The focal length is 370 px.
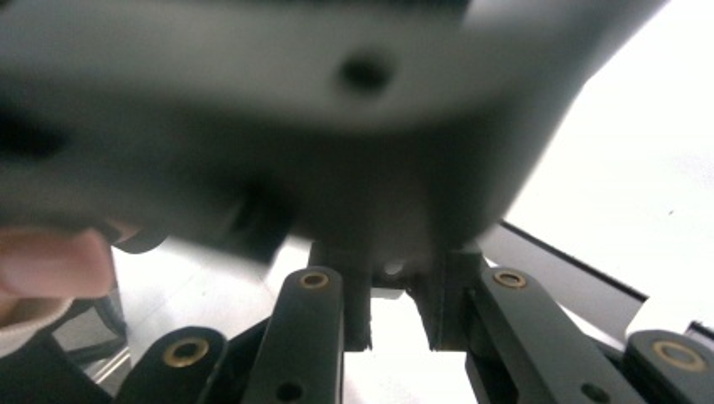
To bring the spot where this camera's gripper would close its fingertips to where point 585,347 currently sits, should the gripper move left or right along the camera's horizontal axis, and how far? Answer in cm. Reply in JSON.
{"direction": "right", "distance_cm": 2.5}

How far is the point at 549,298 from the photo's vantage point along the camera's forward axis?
6.6 cm

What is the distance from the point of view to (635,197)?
0.436ft

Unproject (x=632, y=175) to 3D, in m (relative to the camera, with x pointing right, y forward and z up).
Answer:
(0.102, 0.134, 0.010)

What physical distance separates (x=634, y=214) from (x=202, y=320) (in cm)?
25.7

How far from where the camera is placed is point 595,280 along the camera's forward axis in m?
0.144

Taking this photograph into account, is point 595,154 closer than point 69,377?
Yes

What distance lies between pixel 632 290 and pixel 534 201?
4.9 cm

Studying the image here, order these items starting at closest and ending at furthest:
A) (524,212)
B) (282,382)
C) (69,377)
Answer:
(282,382) → (524,212) → (69,377)

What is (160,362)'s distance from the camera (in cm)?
5.4

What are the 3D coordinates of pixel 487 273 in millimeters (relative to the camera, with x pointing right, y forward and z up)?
(27, 74, -15)

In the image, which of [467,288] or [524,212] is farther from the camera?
[524,212]

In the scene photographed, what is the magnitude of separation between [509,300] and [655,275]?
0.328 ft

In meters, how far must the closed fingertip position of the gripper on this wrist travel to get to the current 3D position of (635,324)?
0.096

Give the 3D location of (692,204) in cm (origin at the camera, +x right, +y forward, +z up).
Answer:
(11.2, 12.1, -0.1)

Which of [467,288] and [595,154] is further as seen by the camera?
[595,154]

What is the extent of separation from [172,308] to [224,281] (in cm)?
4.7

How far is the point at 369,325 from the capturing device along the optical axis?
3.24 inches

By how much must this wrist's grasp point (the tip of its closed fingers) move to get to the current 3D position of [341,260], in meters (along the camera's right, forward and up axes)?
(-0.012, -0.031, -0.006)

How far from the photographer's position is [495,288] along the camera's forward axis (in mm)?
69

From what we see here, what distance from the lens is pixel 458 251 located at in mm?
76

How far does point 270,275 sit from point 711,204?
232 mm

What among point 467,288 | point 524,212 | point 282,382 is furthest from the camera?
point 524,212

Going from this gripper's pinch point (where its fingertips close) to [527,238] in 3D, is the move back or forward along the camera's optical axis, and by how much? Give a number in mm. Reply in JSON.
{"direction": "forward", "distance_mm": 52}

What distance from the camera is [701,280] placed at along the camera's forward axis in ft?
0.390

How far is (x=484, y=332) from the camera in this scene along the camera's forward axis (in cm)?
7.3

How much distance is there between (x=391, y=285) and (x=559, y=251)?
0.095 m
